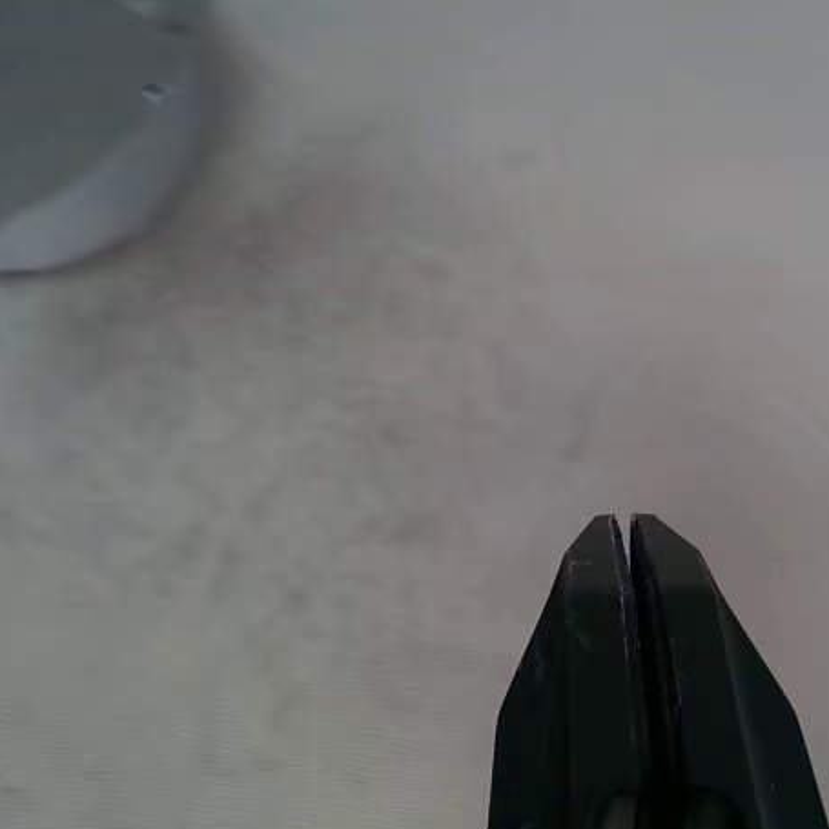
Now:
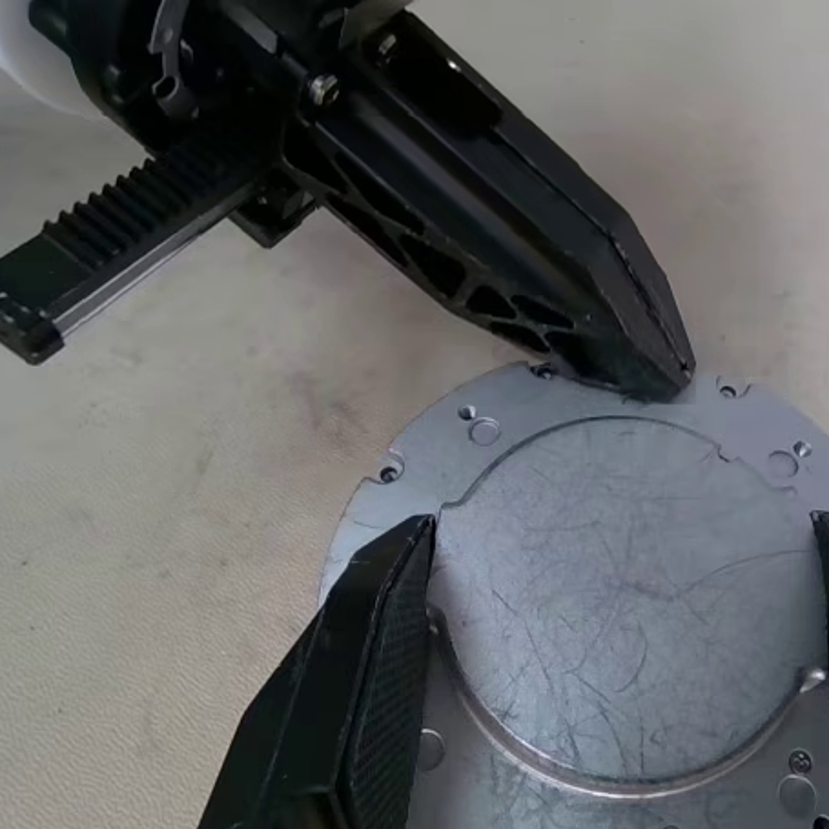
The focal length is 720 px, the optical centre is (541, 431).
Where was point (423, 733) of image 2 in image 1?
out of view
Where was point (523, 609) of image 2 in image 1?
out of view
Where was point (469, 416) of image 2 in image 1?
out of view
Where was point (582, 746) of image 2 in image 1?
out of view
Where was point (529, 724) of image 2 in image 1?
out of view
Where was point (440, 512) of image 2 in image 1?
out of view
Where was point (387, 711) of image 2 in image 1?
on the gripper
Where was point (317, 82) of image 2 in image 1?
out of view
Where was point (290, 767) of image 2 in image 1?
on the gripper
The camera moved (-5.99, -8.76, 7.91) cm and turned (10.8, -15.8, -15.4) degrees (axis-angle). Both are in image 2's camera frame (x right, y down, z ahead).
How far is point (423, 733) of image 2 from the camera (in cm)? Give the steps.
Match in image 1: out of view, so can't triangulate
Depth by eye ~ 9.4 cm
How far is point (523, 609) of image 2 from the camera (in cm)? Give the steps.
Match in image 1: out of view, so can't triangulate
Depth by eye ~ 10.0 cm
